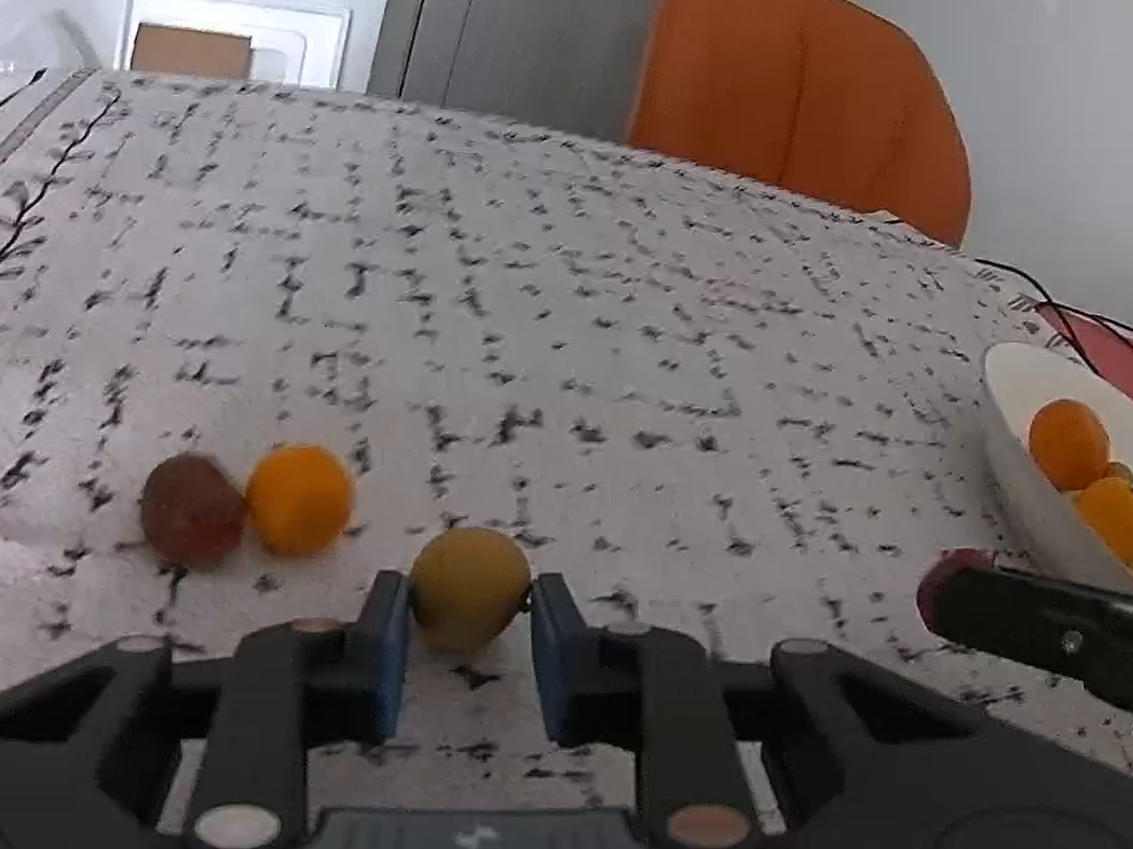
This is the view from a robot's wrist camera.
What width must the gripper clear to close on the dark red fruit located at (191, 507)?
2.4 cm.
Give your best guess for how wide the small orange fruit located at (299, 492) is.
2.4 cm.
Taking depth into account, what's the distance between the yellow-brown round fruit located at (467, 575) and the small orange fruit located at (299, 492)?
4.9 cm.
